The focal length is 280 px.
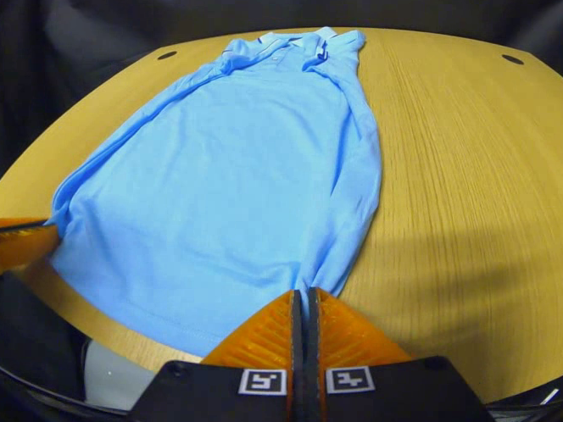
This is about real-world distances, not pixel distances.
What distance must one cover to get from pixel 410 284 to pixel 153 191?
22.0cm

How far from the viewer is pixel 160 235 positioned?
0.197 m

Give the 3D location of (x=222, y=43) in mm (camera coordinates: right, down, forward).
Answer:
(-154, -449, 526)

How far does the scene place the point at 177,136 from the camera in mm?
275

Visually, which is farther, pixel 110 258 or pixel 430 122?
pixel 430 122

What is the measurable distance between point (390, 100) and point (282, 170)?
16.7 centimetres

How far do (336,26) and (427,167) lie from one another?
0.583 meters

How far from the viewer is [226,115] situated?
0.285 m

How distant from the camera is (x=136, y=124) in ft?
0.989

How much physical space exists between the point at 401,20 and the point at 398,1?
62 millimetres

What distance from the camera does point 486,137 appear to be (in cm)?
20.6

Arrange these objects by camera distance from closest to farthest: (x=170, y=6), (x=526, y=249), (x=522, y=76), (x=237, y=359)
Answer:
(x=237, y=359) → (x=526, y=249) → (x=522, y=76) → (x=170, y=6)

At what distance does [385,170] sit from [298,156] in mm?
75

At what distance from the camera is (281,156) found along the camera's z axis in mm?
231

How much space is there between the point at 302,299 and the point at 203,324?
0.065 meters

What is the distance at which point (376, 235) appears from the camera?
6.65 inches

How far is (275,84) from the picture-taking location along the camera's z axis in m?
0.319

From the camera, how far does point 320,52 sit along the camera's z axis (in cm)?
35.4

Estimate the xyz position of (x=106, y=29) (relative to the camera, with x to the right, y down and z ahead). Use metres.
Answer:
(-0.576, -0.607, 0.520)

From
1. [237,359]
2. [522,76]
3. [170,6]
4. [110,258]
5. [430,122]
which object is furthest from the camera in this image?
[170,6]

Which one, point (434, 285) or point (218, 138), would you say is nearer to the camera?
point (434, 285)

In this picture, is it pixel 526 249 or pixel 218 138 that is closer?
pixel 526 249

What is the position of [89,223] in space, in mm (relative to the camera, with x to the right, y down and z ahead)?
(-181, 19, 209)
